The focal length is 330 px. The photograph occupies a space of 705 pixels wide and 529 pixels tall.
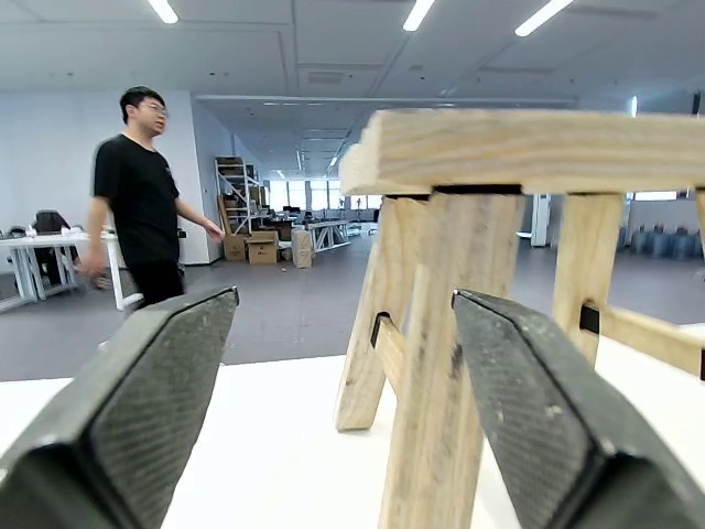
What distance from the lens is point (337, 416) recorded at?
0.303 metres

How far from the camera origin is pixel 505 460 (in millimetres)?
69

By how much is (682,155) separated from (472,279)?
77 millimetres

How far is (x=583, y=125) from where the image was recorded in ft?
0.343

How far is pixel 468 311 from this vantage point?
0.287 feet

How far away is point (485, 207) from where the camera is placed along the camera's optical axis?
0.119 metres

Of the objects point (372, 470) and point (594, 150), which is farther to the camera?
point (372, 470)

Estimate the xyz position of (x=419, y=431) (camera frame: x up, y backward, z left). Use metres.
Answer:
(-0.062, -0.138, -0.027)

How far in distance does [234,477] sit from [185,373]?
23.9cm

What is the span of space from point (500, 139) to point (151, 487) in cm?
12.3

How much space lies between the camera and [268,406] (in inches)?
13.92

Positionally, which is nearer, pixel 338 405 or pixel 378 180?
pixel 378 180

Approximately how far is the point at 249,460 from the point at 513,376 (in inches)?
10.85

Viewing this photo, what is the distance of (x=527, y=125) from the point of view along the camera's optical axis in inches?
4.08

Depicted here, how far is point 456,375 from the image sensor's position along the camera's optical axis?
13.0 centimetres

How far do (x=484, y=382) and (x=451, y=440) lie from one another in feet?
0.241

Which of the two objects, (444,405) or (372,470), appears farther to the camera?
(372,470)

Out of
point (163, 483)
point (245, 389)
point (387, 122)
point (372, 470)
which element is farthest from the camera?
point (245, 389)

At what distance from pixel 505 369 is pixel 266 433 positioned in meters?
0.292

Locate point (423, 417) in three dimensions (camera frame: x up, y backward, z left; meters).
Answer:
(-0.055, -0.136, -0.029)

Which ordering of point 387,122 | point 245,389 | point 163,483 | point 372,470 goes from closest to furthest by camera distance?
point 163,483, point 387,122, point 372,470, point 245,389

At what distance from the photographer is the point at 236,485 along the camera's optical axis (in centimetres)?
25.5

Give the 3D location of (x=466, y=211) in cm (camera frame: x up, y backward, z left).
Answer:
(2.5, -11.9, -4.0)
